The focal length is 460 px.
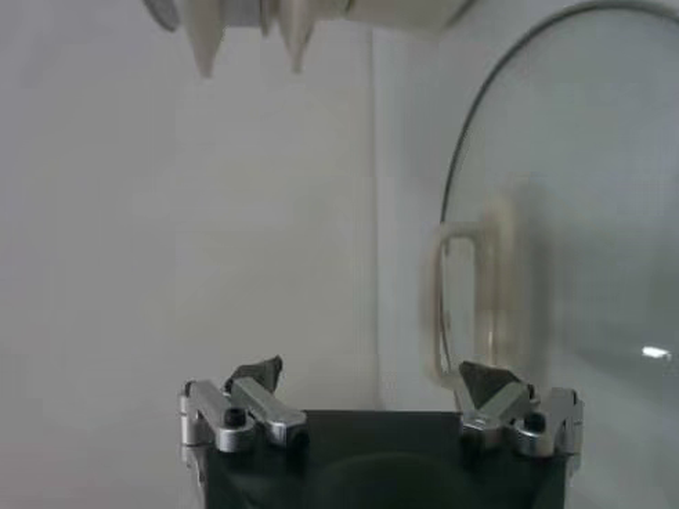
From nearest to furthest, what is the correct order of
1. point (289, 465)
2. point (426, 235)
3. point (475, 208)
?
point (289, 465) → point (475, 208) → point (426, 235)

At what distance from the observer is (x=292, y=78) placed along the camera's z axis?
0.617 metres

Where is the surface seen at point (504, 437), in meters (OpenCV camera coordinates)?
(0.058, 0.064, 0.156)

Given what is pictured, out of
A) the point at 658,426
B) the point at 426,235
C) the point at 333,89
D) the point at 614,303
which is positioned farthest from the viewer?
the point at 333,89

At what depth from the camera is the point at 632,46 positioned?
0.609 feet

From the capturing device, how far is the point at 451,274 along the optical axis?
15.04 inches

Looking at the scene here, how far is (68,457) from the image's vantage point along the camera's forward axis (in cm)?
64.6

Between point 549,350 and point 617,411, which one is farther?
point 549,350

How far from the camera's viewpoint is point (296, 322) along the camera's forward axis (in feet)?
2.119

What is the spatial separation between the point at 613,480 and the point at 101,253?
0.618m

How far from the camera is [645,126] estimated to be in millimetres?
181

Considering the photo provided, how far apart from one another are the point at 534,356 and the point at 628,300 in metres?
0.083

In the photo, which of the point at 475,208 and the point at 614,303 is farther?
the point at 475,208

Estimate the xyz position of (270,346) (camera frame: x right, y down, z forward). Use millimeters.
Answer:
(-97, 130, 647)

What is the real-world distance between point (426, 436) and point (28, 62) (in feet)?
2.204

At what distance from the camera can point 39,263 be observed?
61.5 cm

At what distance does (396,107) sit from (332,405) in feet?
1.372

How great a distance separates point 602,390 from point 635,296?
5.2 centimetres

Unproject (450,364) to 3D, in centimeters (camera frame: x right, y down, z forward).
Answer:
(9.8, 9.7, 39.9)

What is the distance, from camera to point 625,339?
0.196m

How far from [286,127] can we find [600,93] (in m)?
0.469

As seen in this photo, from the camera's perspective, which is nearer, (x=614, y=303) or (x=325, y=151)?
(x=614, y=303)

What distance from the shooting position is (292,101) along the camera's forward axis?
2.031ft
